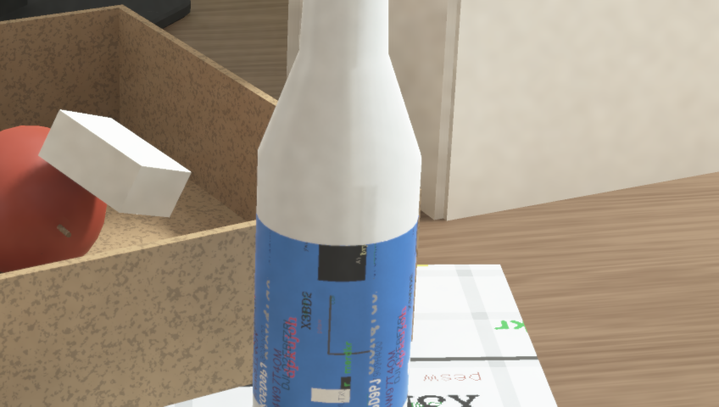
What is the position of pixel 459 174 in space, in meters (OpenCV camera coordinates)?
(0.052, -0.015, 0.963)

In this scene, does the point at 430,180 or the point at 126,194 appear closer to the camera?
the point at 126,194

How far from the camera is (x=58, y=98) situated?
1.036 m

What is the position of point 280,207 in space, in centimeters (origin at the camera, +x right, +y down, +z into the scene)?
(-2.8, 0.1, 66.1)

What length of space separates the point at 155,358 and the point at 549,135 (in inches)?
11.86

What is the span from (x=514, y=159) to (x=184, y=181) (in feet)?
0.705

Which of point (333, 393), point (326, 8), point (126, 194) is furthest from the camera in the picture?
point (126, 194)

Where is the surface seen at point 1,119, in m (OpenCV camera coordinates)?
(-0.198, -0.047, 1.021)

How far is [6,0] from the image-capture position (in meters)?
1.227

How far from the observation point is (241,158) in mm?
943

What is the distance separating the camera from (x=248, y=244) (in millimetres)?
771

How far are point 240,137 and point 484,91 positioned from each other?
0.128 m

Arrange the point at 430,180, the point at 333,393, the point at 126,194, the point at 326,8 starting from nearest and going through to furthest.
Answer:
the point at 326,8 < the point at 333,393 < the point at 126,194 < the point at 430,180

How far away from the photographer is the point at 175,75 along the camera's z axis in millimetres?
991

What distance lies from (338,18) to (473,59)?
307mm

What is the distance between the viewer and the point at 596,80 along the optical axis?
0.984m

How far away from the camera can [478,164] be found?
967 millimetres

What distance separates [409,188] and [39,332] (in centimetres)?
16.9

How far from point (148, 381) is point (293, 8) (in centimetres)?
37.1

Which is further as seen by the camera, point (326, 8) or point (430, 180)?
point (430, 180)

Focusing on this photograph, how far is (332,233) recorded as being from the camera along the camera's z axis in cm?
65.6

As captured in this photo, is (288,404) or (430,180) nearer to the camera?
(288,404)

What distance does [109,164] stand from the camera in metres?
0.811
